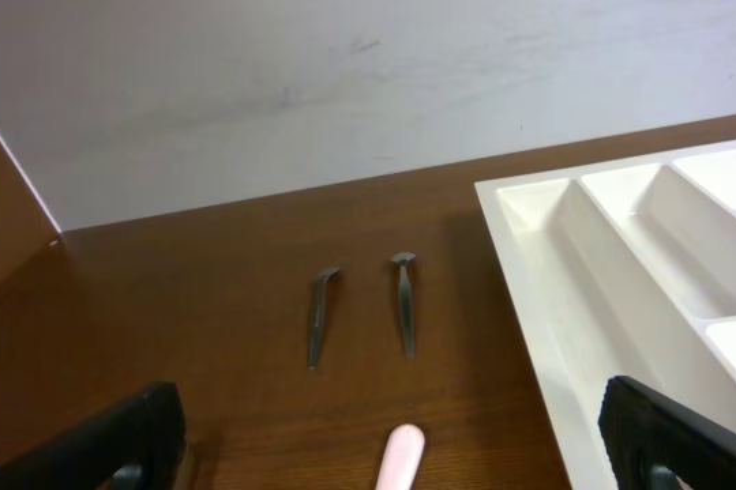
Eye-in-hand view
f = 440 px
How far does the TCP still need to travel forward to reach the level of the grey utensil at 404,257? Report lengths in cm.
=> 31.2 centimeters forward.
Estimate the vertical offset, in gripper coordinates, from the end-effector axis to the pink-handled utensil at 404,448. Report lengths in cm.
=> 14.6 centimeters down.
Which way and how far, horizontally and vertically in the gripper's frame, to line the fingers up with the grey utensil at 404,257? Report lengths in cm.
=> 0.8 centimeters right, 12.8 centimeters down.
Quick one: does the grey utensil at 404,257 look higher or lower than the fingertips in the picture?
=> Higher.
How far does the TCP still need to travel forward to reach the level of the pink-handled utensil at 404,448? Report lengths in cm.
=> 10.8 centimeters forward.
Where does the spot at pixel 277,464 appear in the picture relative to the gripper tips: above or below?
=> Below.
